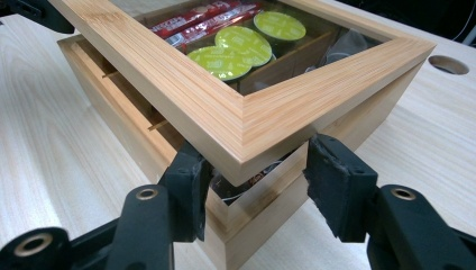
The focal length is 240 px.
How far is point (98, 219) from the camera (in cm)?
18.3
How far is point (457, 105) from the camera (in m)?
0.28
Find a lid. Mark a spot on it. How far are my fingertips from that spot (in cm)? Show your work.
Where the fingertips would meet: pixel (256, 149), depth ≈ 11.2 cm
Lid: pixel (275, 24), depth ≈ 24.0 cm
Forward = object depth - fingertip depth = 24.0 - 11.2 = 12.8 cm
Right of the fingertips ≈ 2.9 cm
Down from the fingertips ≈ -11.6 cm
Straight-line distance = √(forward² + right² + down²) = √(12.8² + 2.9² + (-11.6)²) = 17.5 cm
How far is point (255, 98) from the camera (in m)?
0.09
